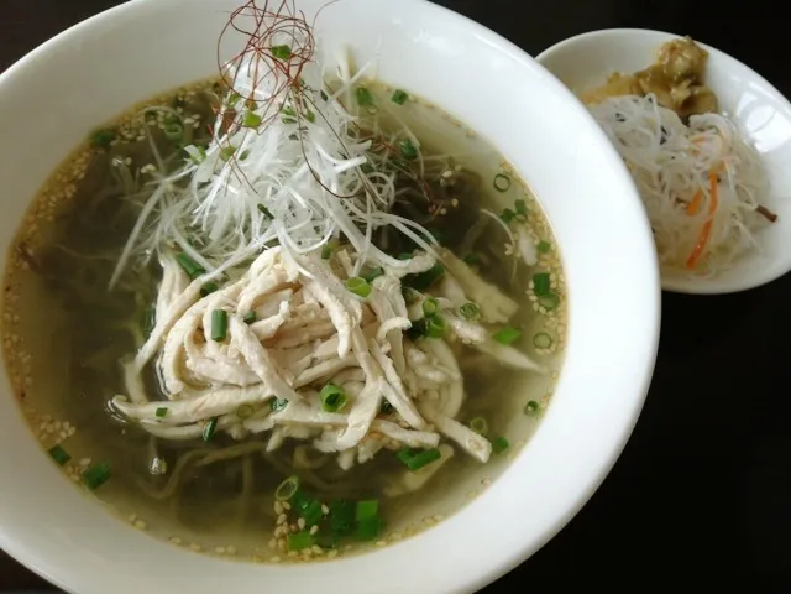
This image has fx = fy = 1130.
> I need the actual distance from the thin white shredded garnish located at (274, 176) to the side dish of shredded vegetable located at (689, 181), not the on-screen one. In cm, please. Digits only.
15.4
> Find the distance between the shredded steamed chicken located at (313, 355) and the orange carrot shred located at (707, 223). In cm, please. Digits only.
15.7
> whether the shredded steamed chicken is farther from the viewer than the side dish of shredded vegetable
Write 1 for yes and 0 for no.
0
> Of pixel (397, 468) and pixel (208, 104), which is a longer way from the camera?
pixel (208, 104)
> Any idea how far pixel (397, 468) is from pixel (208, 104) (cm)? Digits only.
14.3
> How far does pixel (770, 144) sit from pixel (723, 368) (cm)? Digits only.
9.6
